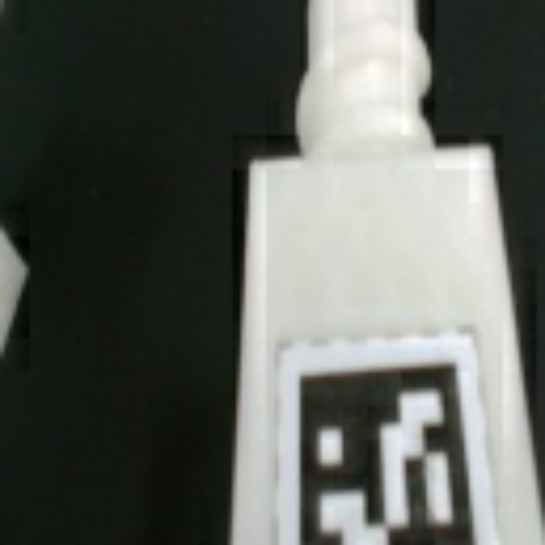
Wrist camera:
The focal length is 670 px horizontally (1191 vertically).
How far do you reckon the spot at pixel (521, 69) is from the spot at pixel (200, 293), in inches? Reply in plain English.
A string stretched from the spot at pixel (521, 69) to the spot at pixel (200, 293) would measure 3.1 inches.
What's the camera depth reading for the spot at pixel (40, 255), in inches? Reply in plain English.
Seen from the camera, the spot at pixel (40, 255) lies at a depth of 5.7 inches.
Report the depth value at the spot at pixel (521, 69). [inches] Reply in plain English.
The spot at pixel (521, 69) lies at roughly 5.9 inches from the camera.
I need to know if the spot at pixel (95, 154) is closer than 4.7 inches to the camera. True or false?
False.
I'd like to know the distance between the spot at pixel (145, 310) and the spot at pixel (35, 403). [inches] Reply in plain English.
Between the spot at pixel (145, 310) and the spot at pixel (35, 403), the distance is 0.9 inches.
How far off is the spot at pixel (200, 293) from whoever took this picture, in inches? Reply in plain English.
Along the camera's viewing axis, the spot at pixel (200, 293) is 5.4 inches out.
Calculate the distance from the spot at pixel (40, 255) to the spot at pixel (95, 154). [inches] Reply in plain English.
Going straight from the spot at pixel (40, 255) to the spot at pixel (95, 154) covers 0.7 inches.
